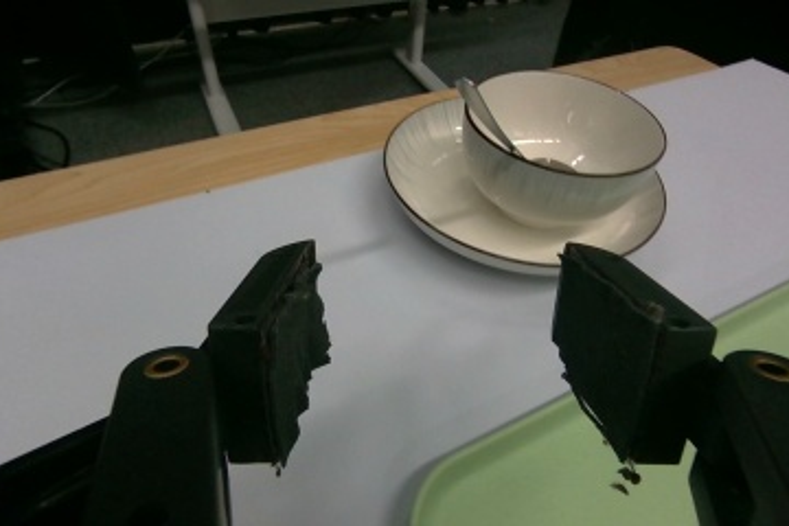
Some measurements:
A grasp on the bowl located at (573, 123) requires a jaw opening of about 109 mm.
